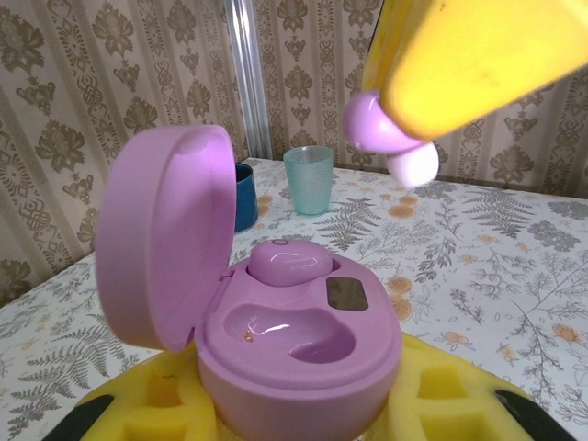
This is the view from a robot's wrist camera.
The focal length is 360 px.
Query: How much is the distance from the lilac charging case near <302, 378> to the empty well near <294, 333>? [mm] Return JSON.
Result: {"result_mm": 18}
Query: For this image, determine the depth of the empty well near <294, 333>. [mm] Return JSON.
Result: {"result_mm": 71}
Query: From where the camera stands, is the lilac charging case near <302, 378> or pixel <370, 58> closer? Return JSON.
Result: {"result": "lilac charging case near <302, 378>"}
